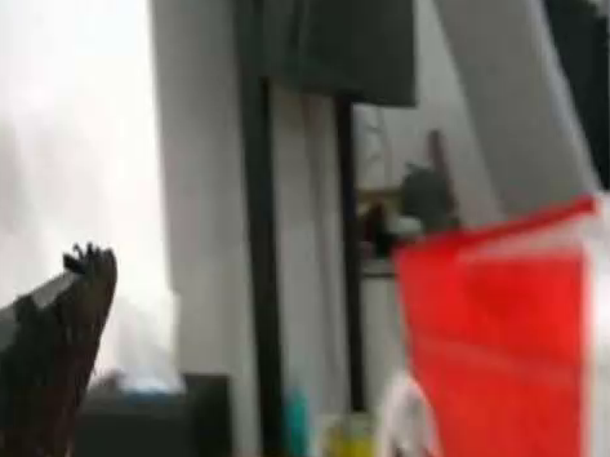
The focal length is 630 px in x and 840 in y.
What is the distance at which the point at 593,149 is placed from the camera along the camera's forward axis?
5.397ft

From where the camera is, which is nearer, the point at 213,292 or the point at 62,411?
the point at 62,411

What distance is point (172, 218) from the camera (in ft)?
3.060

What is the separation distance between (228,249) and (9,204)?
347 millimetres

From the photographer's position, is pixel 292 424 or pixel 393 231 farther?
pixel 393 231

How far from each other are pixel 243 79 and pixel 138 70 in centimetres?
15.0

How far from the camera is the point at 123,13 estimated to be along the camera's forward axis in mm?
907

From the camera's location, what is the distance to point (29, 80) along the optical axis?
971 millimetres

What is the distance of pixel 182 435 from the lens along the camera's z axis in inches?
30.62

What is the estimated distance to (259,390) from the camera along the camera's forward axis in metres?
1.034

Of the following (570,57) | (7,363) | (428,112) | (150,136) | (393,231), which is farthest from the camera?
(428,112)

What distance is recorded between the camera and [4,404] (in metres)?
0.092

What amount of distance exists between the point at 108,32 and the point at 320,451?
2.273 ft

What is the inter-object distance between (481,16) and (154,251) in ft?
3.785

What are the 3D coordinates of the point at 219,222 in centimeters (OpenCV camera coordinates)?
(-14.1, -0.6, 104.4)

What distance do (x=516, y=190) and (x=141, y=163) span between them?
4.301ft

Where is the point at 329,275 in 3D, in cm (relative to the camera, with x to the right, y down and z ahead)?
(6.1, 9.0, 156.9)

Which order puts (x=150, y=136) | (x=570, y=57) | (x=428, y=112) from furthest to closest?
(x=428, y=112)
(x=570, y=57)
(x=150, y=136)

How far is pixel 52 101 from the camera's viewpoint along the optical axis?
3.144 feet

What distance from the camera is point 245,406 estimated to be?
3.616ft

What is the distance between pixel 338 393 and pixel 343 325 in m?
0.139

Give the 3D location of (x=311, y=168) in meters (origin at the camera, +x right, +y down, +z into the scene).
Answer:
(0.015, -0.103, 1.473)
